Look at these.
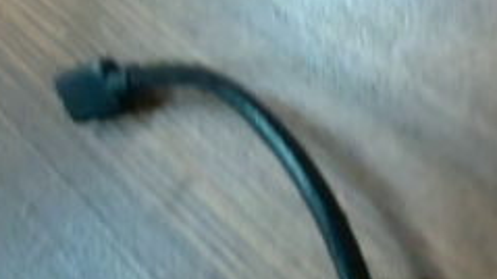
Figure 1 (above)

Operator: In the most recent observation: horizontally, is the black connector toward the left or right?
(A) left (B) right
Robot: A
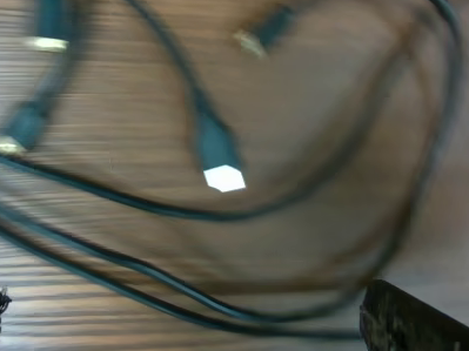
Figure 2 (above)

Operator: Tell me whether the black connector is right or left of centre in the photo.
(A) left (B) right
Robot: A
